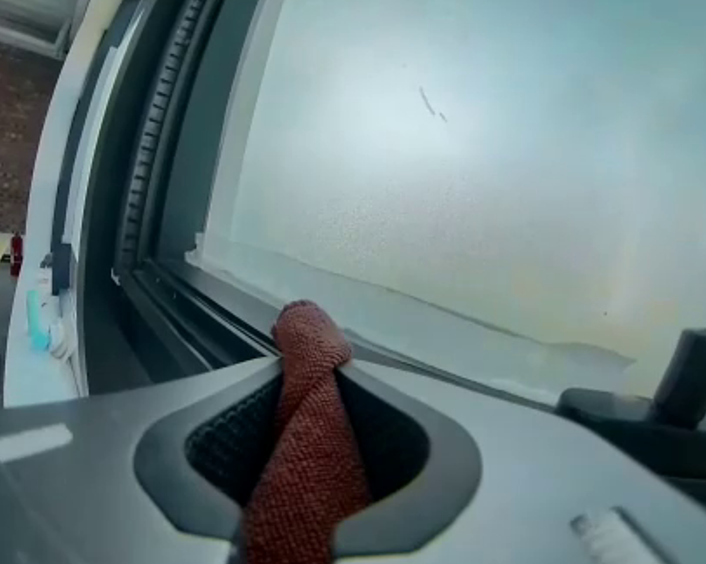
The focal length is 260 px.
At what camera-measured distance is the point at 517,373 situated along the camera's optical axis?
0.13 m

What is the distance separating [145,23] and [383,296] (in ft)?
1.23

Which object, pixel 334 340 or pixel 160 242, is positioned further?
pixel 160 242

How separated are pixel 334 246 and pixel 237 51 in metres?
0.26

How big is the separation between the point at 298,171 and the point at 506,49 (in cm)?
17.2

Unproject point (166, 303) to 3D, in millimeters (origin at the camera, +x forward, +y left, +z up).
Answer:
(179, 145, -22)

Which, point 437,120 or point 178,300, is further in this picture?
point 178,300

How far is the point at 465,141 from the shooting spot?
0.14m

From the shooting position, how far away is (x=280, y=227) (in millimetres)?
210

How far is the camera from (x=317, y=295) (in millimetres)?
196

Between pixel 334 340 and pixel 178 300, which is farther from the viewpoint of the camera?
pixel 178 300

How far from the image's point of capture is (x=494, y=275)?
137 mm

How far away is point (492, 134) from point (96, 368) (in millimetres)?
449

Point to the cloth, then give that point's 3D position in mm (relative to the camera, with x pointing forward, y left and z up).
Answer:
(305, 467), at (82, 14, -63)

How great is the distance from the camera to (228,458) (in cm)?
7.0

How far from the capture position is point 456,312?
0.486ft

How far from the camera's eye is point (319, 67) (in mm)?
179

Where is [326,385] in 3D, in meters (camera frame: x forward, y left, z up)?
(0.096, 0.009, -0.038)
